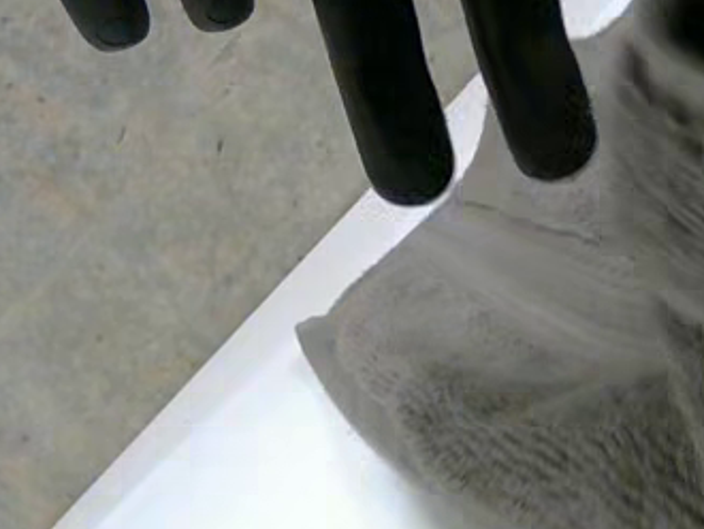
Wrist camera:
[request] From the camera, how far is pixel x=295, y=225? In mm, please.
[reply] 634 mm
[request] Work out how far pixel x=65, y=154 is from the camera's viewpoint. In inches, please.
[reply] 23.5 in
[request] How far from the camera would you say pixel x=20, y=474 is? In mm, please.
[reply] 616 mm
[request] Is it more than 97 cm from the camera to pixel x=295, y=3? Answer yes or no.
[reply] No
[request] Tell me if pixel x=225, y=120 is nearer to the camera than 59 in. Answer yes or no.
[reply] Yes
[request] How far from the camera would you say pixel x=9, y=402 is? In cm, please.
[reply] 60.9 cm
